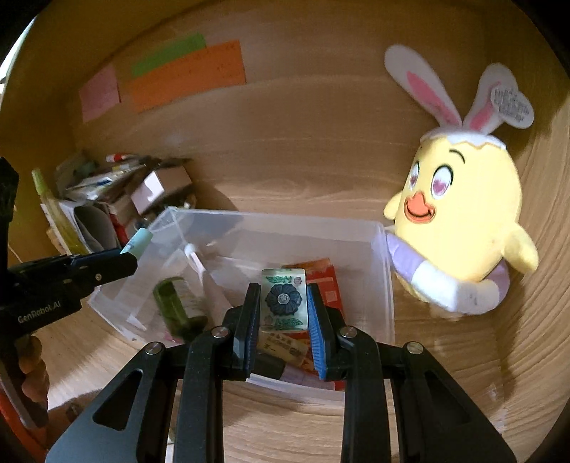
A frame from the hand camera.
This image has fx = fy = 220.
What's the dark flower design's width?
Around 18 mm, I'd say.
